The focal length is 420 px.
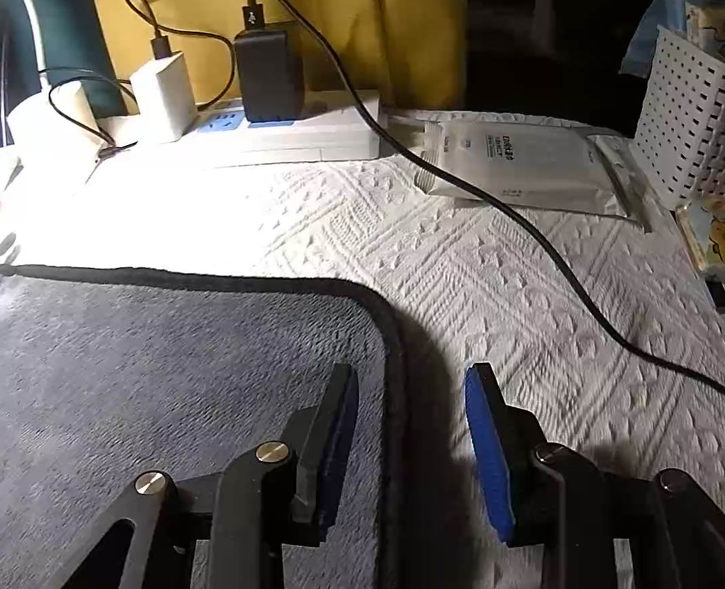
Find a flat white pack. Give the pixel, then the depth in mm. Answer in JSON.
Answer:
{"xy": [525, 162], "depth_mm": 234}

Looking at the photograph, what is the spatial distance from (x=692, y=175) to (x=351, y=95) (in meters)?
0.244

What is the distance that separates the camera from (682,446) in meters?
0.130

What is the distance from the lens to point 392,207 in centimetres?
23.4

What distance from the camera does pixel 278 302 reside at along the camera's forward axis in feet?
0.611

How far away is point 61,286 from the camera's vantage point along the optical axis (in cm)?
20.1

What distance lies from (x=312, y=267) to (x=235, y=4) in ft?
0.698

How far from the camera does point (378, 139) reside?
0.858 ft

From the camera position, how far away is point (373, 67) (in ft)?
0.905

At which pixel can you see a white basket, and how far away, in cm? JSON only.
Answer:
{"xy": [714, 128], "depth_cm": 17.0}

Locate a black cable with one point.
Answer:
(586, 297)

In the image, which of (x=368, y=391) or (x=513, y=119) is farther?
(x=513, y=119)

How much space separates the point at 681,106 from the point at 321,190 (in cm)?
24.1

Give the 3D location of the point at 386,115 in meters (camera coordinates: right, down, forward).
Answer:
(0.015, -0.129, 0.283)

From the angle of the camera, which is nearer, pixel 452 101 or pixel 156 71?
pixel 156 71

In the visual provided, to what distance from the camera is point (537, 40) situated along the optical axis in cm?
26.5

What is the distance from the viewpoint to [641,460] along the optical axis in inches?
5.12

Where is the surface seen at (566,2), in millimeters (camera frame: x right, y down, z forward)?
(149, -223, 232)

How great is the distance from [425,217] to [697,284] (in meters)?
0.165

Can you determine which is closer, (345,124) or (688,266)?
(688,266)
